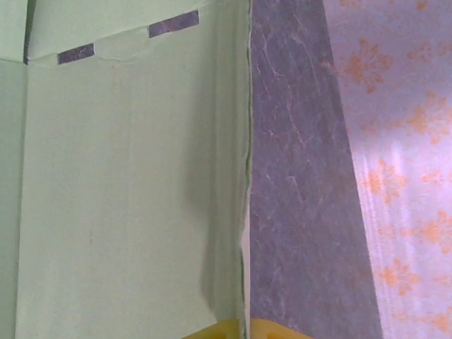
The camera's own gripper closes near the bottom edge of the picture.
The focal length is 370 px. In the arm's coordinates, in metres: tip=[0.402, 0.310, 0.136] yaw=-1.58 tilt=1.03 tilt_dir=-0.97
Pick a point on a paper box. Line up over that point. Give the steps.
Paper box: pixel (95, 158)
Spot straight below the gripper: (45, 290)
Offset right in the picture ≈ 0.020 m
Offset up in the picture ≈ 0.059 m
Picture right, in the arm's axes = (cos(yaw), sin(yaw)) = (cos(-1.58), sin(-1.58)) = (-0.009, -1.000)
Picture up, in the arm's axes = (-sin(yaw), cos(yaw)) = (1.000, -0.009)
Move = offset right × picture right + offset up × picture up = 0.020 × (-0.009, -1.000) + 0.059 × (1.000, -0.009) = (0.059, -0.021) m
Goal = tip + move = (0.402, 0.310) + (0.059, -0.021) = (0.461, 0.289) m
Distance to move = √(0.059² + (-0.021)²) = 0.063 m
Lined up before moving (within 0.02 m)? 0.063 ≥ 0.02, so no
